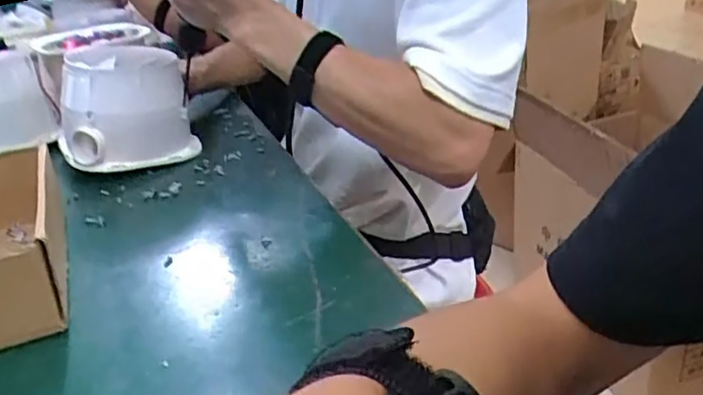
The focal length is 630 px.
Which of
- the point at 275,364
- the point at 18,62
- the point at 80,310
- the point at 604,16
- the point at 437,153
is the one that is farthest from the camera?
the point at 604,16

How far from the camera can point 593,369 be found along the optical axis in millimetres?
254

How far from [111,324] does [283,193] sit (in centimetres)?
19.6

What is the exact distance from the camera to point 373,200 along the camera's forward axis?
0.686 metres

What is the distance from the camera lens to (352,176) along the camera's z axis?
0.667 m

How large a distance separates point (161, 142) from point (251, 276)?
0.255m

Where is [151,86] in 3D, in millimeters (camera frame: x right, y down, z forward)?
(-190, -106, 601)

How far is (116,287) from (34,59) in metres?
0.376

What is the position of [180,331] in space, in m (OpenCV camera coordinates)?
(-0.111, 0.087, 0.412)

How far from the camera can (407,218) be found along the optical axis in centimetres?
68.0

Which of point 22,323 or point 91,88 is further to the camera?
point 91,88

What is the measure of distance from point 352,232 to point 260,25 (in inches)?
8.15

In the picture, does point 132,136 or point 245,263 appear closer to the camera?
point 245,263

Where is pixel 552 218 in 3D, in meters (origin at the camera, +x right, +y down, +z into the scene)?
(0.436, 0.046, 1.370)

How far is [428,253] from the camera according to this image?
73.9 cm

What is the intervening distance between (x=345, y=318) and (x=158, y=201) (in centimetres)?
26.1

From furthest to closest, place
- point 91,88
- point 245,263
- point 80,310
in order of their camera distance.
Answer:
point 91,88 > point 245,263 > point 80,310

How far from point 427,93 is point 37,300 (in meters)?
0.324

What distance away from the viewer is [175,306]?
43.5 cm

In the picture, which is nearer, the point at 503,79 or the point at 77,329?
the point at 77,329

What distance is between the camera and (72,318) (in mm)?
427

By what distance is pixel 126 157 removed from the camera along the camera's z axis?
25.64 inches

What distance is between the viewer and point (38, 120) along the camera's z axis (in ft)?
2.353
